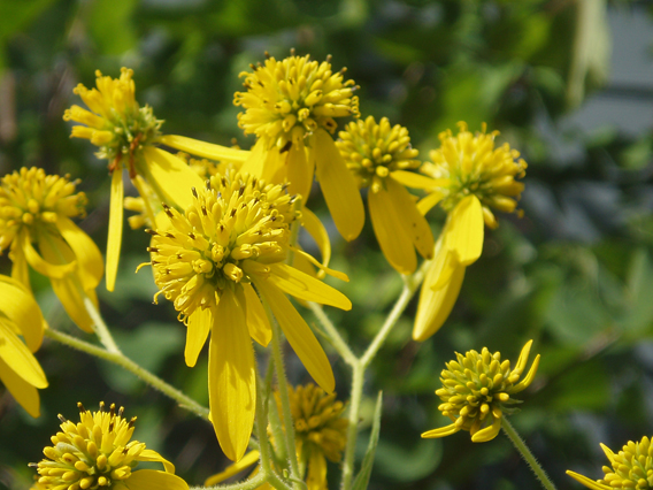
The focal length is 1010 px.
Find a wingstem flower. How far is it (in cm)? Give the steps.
Pixel: (228, 296)
Edges: (223, 176), (242, 454)
Size in the image = sqrt((242 - 223)^2 + (454 - 176)^2) = 279 px
Actual size ≈ 2.7 cm
Depth = focal length * actual size / size in the image = 1010 * 2.7 / 279 = 9.8 cm
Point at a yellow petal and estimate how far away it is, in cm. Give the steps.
Pixel: (231, 377)
Edges: (229, 290), (233, 460)
Size in the image = sqrt((233 - 229)^2 + (460 - 290)^2) = 170 px
Actual size ≈ 1.6 cm
Depth = focal length * actual size / size in the image = 1010 * 1.6 / 170 = 9.5 cm
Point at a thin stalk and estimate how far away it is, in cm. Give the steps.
Pixel: (131, 369)
Edges: (45, 328), (207, 411)
Size in the image = sqrt((207 - 45)^2 + (411 - 328)^2) = 182 px
Actual size ≈ 2.0 cm
Depth = focal length * actual size / size in the image = 1010 * 2.0 / 182 = 11.1 cm
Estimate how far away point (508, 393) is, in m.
0.097
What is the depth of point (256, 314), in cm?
9.7
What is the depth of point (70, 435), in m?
0.096
